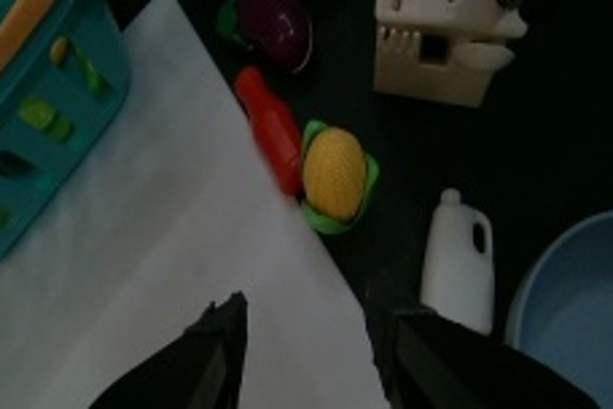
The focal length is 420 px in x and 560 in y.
1. Give me the width of the red chilli, please. Use mm. A rough figure will do. Digits only.
25
2. Which of these is closer to the viewer: the corn cob or the knife block?
knife block
3. how far away is the grey-blue bowl at (574,321) from the white mat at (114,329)
Use mm. A rough figure will do. Digits only.
279
